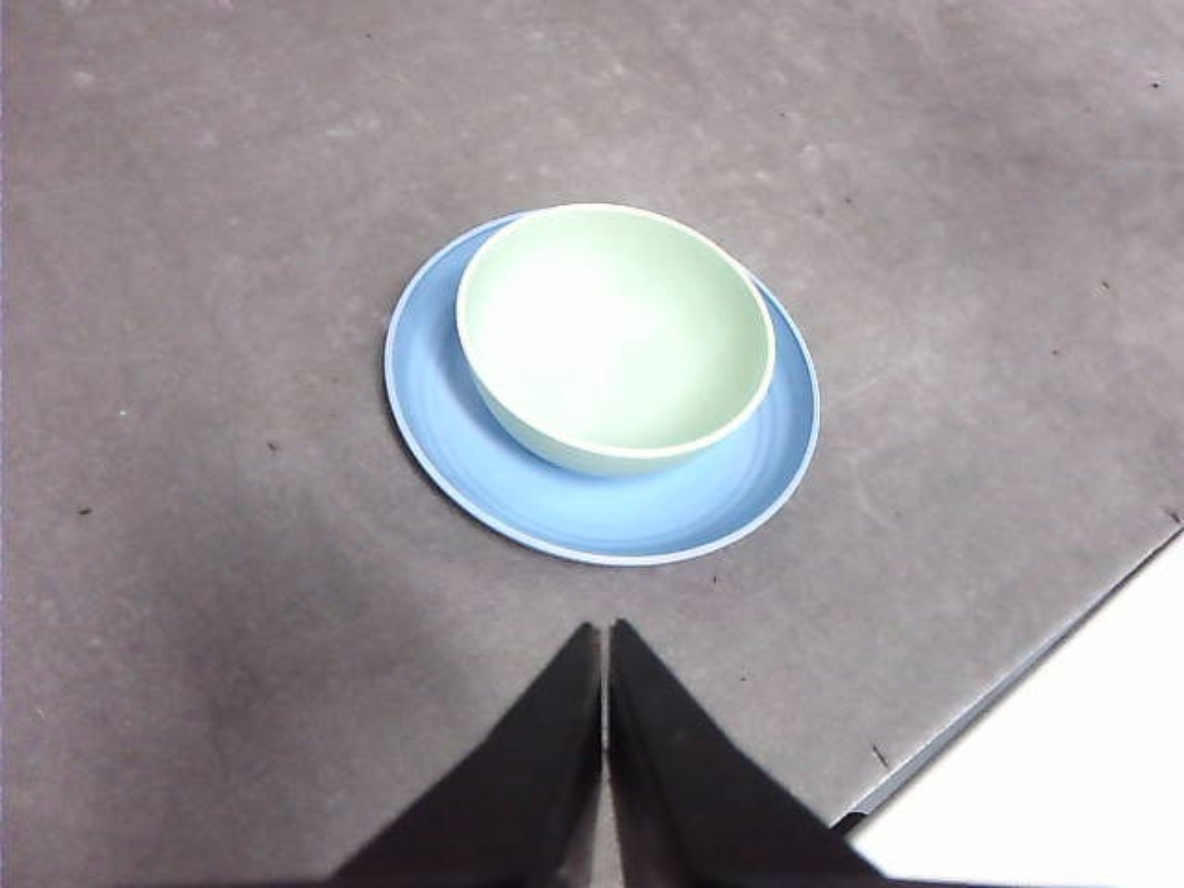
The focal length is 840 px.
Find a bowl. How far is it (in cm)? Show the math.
Position in the image: (615, 332)
Edge pixels: (475, 381), (754, 288)
Size in pixels = sqrt((754 - 475)^2 + (381 - 288)^2) = 294 px
True size: about 13.6 cm
Distance from the camera = focal length * true size / size in pixels = 840 * 13.6 / 294 = 38.9 cm
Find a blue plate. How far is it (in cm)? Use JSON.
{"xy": [668, 517], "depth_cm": 37.1}
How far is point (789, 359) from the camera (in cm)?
41.8
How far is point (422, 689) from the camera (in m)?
0.318
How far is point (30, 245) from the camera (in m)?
0.393
